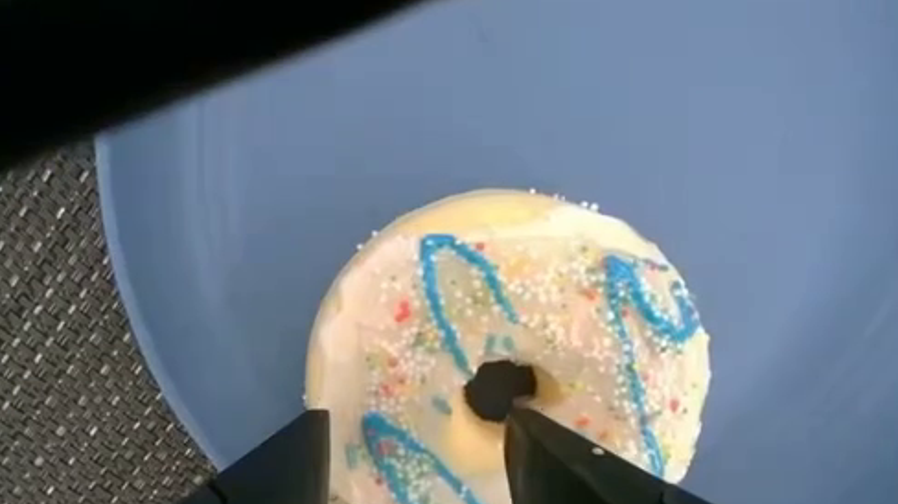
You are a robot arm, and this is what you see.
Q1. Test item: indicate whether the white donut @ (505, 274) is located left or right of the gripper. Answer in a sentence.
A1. Relative to the end effector, the white donut @ (505, 274) falls on the right.

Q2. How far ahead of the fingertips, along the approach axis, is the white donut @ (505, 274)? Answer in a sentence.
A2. Ignoring sideways offset, the white donut @ (505, 274) is ahead of the fingertips along the approach axis by 6 millimeters.

